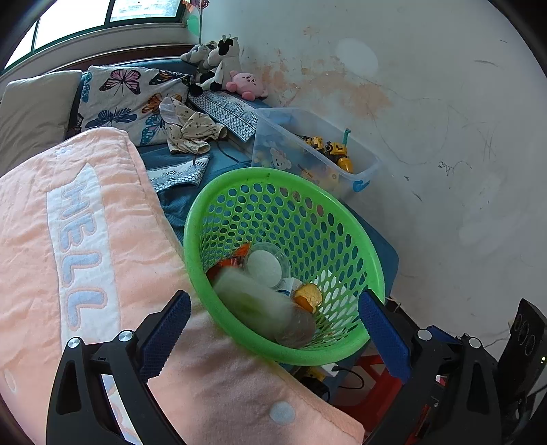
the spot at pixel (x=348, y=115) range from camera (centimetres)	71.6
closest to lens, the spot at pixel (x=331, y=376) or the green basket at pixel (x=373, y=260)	green basket at pixel (x=373, y=260)
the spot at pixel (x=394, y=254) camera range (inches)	30.7
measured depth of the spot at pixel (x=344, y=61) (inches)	23.5
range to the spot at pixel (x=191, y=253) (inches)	7.0
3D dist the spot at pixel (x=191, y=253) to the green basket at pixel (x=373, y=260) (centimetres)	24.9
